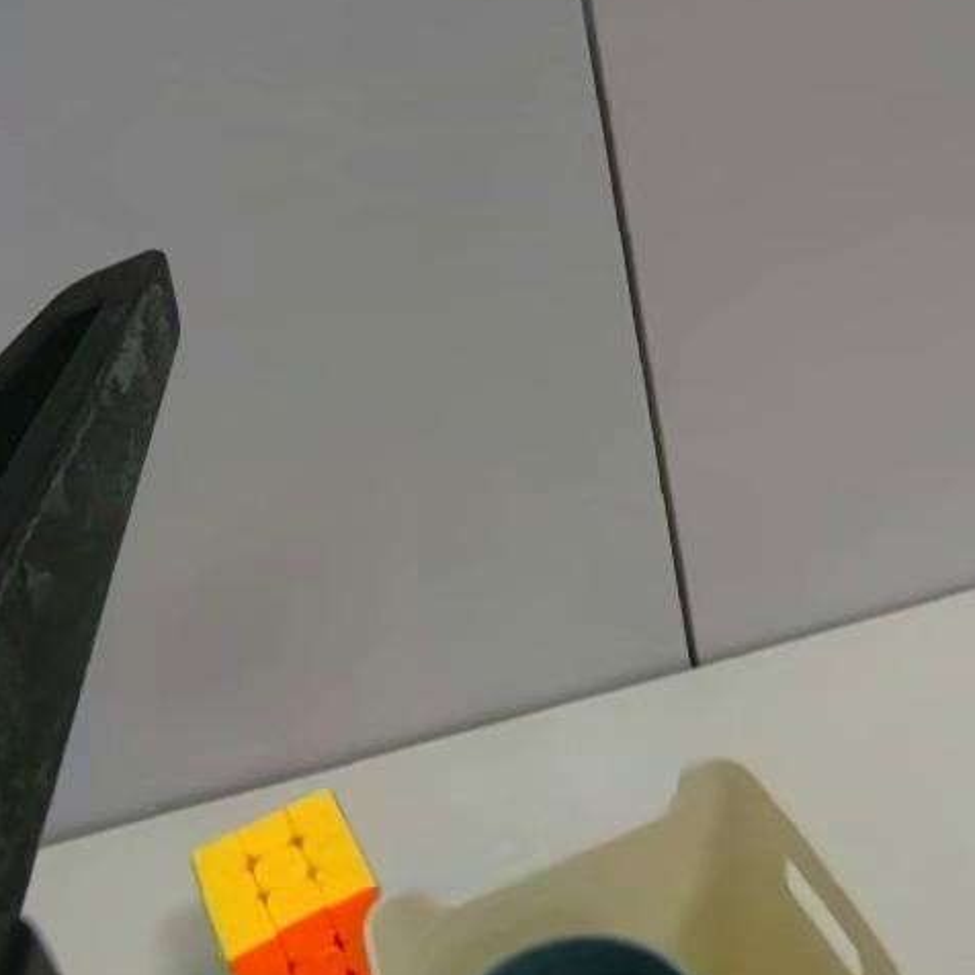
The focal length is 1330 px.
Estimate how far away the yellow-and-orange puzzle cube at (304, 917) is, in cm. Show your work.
Physical span ≈ 5.5 cm
Edge pixels: (221, 949), (378, 890)
Apparent span = √((378 − 221)² + (949 − 890)²) = 168 px
Distance = focal length × physical span / apparent span = 1330 × 5.5 / 168 = 43.5 cm
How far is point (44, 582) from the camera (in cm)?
8.9
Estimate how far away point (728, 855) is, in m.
0.393
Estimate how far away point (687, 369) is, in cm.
54.4
